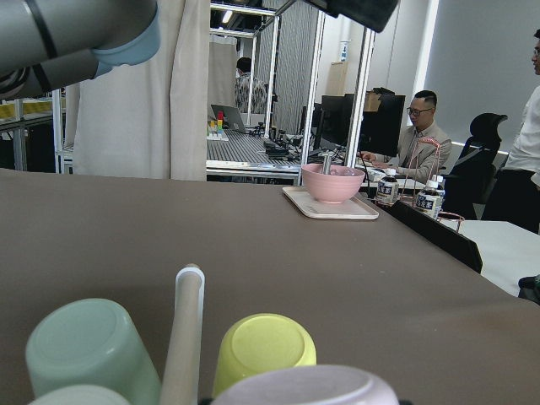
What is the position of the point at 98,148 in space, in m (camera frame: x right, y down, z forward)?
(-0.805, -0.244, 1.818)

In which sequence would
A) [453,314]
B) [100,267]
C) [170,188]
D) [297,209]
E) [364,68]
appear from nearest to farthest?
[453,314] → [100,267] → [297,209] → [170,188] → [364,68]

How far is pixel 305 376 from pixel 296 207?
1020 mm

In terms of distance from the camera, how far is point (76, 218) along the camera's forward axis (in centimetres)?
87.4

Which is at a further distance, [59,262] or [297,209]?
[297,209]

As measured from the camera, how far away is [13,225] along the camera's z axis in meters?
0.796

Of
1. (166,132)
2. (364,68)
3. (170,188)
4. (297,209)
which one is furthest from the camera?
(166,132)

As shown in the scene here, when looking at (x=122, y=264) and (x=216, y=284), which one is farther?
(x=122, y=264)

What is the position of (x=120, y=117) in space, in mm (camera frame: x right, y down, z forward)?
(-695, -385, 1798)

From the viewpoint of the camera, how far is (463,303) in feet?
2.107

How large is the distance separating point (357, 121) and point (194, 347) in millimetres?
1276

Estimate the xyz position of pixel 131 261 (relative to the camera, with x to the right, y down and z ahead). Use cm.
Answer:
(-24.7, 10.6, 68.8)

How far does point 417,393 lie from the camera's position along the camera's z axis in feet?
1.406

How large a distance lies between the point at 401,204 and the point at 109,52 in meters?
0.894

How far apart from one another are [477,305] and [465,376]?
8.15 inches

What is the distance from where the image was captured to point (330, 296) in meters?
0.626

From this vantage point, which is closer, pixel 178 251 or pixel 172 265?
pixel 172 265

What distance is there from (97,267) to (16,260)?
13.4 centimetres

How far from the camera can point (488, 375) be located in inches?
18.42

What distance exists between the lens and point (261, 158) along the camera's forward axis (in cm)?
217.1

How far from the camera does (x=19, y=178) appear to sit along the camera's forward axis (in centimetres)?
116.3

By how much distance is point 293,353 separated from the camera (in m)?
0.222
